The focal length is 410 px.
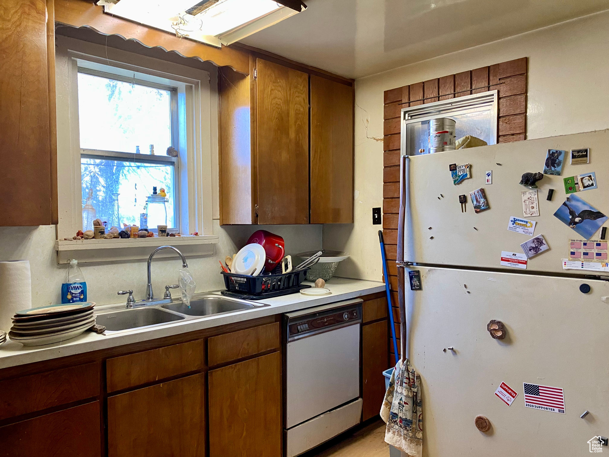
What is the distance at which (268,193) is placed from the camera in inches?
96.7

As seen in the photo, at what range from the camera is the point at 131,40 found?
2.01 metres

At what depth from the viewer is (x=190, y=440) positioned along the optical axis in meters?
1.72

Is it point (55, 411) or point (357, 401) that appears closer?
point (55, 411)

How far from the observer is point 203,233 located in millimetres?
2496

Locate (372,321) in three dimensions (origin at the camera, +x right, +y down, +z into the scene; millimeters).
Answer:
(432, 588, 2611)

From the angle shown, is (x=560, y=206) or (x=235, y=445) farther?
(x=235, y=445)

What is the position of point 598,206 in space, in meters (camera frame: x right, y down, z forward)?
(1.03, -0.08, 1.46)

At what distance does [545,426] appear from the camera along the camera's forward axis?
5.11ft

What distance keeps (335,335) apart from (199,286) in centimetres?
85

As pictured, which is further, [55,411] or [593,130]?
[593,130]

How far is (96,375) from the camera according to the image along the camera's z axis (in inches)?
58.1

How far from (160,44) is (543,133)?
197 cm

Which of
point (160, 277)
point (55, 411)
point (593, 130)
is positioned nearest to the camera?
point (55, 411)

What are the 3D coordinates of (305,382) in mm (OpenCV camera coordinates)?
(5, 805, 2164)

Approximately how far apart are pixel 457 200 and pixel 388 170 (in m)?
1.03

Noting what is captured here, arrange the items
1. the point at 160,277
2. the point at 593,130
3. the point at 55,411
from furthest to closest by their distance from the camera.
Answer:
the point at 160,277 → the point at 593,130 → the point at 55,411

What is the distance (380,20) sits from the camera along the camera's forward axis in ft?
6.68

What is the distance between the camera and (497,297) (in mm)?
1672

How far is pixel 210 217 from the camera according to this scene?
99.4 inches

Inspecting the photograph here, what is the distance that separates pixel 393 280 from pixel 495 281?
41.7 inches

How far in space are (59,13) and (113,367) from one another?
1.44 metres

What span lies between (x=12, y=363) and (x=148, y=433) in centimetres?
57
